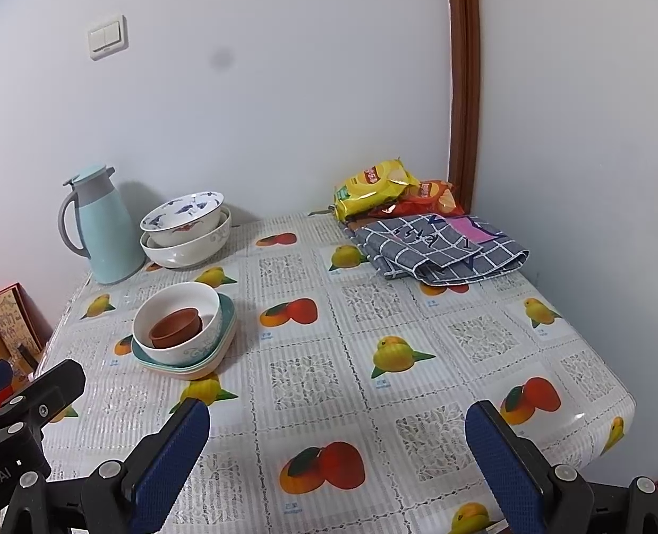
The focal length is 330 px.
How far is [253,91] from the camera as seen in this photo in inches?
24.71

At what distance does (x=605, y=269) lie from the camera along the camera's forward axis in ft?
1.402

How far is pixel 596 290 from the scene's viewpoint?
17.85 inches

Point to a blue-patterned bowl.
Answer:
[184,217]

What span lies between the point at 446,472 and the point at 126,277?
673 mm

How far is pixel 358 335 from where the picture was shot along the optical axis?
0.428m

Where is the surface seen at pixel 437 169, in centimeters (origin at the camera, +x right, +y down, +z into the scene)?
(28.9, -27.0, 82.6)

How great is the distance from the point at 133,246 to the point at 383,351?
0.552 metres

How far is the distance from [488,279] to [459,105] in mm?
483

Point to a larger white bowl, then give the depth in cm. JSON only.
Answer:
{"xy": [188, 251], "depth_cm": 55.5}

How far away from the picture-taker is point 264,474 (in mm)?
268

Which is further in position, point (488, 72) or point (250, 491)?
point (488, 72)

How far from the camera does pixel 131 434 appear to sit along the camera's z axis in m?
0.301

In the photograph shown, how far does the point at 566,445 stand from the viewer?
0.816ft

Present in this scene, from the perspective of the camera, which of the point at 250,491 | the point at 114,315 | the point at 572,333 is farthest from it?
the point at 114,315

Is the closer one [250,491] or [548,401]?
[250,491]

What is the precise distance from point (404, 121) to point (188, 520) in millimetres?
859

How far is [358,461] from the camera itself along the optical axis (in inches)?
10.85

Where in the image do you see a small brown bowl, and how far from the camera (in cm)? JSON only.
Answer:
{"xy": [176, 325], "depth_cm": 37.9}

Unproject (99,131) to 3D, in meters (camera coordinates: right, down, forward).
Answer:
(-0.512, -0.326, 0.558)
